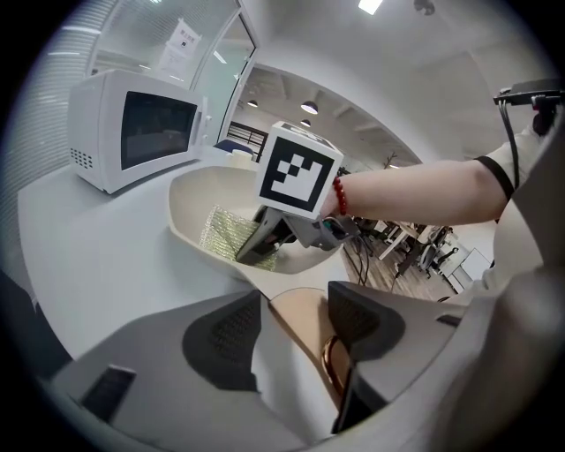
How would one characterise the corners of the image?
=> The corners are dark, with the black vignetting typical of a very wide-angle lens.
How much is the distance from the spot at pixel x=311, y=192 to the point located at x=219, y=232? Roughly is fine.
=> about 15 centimetres
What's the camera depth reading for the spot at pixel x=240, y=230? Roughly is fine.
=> about 19 centimetres
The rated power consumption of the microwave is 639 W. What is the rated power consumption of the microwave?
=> 639 W
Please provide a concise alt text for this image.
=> Two grippers working at a pale basin on a white table beside a microwave.
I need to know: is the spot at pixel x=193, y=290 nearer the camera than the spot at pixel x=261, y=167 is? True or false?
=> false
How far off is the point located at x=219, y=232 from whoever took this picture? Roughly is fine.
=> about 18 centimetres
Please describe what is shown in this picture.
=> A wide-angle view shows gripper jaws in front of a cream-coloured basin on a white table, with a microwave nearby and a person's arm reaching in from the right with a second gripper bearing a black-and-white marker cube.
